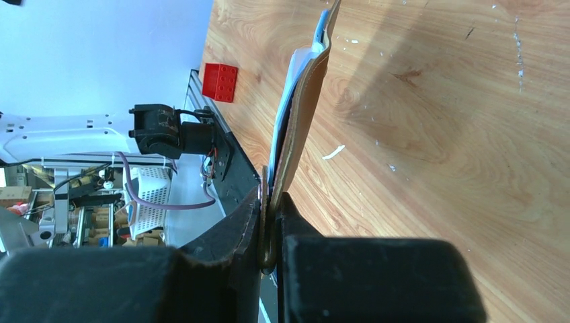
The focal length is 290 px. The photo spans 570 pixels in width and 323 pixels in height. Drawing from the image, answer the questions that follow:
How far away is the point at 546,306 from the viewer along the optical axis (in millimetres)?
145

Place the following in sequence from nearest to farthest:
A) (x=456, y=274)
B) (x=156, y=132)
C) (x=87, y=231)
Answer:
(x=456, y=274) → (x=156, y=132) → (x=87, y=231)

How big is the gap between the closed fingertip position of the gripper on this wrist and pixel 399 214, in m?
0.121

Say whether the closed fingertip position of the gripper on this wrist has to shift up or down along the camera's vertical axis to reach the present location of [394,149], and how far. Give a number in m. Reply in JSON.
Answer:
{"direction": "up", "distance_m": 0.026}

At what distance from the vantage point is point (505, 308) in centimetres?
15.9

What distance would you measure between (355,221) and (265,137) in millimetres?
196

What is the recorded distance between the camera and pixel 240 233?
87 mm

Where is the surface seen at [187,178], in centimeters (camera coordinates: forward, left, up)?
(78.0, 25.5, -5.1)

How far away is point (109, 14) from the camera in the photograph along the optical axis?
0.644 m

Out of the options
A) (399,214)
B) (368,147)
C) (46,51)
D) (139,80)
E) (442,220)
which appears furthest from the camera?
(139,80)

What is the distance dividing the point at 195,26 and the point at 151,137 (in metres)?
0.384

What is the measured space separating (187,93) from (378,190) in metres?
0.711

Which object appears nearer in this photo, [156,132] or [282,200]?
[282,200]

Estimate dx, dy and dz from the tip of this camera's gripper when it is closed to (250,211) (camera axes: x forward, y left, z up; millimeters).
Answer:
(-40, 6, -1)

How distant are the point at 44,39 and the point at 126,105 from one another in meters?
0.216

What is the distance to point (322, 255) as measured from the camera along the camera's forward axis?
3.4 centimetres

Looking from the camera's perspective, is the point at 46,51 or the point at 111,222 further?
the point at 111,222

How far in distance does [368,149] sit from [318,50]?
13.6 centimetres

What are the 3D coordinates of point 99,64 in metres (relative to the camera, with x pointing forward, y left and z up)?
(0.691, 0.441, 0.231)

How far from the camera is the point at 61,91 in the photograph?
692 millimetres

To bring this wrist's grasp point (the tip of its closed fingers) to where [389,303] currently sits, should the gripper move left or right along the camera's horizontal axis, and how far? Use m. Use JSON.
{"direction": "right", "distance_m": 0.017}

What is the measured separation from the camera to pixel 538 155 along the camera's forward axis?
15.0cm

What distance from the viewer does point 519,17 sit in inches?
6.30

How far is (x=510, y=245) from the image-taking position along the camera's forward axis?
0.158m

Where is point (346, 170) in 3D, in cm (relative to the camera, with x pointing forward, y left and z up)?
(27.0, -6.0, -1.0)

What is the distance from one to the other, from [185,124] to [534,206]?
51.4cm

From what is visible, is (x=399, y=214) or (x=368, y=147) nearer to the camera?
(x=399, y=214)
